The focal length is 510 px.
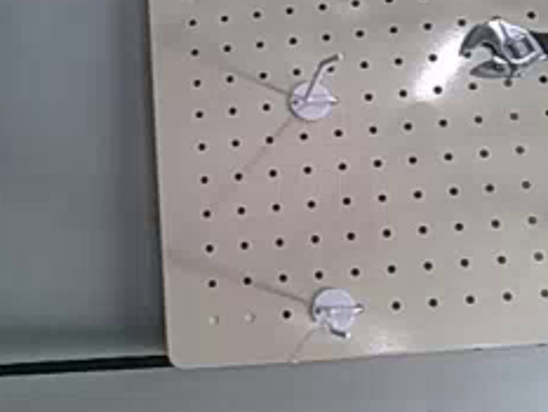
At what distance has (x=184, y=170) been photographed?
42.8 cm

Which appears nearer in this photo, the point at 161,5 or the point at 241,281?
the point at 241,281

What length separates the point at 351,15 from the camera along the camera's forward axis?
17.82 inches

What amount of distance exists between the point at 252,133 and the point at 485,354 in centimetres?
26.4

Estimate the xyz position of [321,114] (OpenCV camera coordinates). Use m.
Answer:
(0.038, -0.078, 0.437)

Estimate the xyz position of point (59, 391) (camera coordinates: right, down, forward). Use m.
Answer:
(-0.180, 0.157, 0.410)

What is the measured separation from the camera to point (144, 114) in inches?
18.58

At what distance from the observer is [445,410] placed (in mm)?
437

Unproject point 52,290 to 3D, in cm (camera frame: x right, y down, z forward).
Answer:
(-20.5, 7.9, 45.1)

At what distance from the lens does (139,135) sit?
0.469 m

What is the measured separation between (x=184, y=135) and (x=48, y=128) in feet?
0.484

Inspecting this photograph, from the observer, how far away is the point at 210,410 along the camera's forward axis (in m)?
0.422

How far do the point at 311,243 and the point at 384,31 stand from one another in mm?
195

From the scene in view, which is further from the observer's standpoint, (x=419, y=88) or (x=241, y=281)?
(x=419, y=88)

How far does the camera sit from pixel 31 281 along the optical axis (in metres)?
0.452

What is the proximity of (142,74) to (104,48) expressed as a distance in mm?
49

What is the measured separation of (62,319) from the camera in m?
0.447

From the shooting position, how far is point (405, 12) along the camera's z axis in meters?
0.454

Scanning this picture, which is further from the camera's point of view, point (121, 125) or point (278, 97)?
point (121, 125)

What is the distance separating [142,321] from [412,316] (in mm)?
228

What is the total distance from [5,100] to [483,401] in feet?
1.669
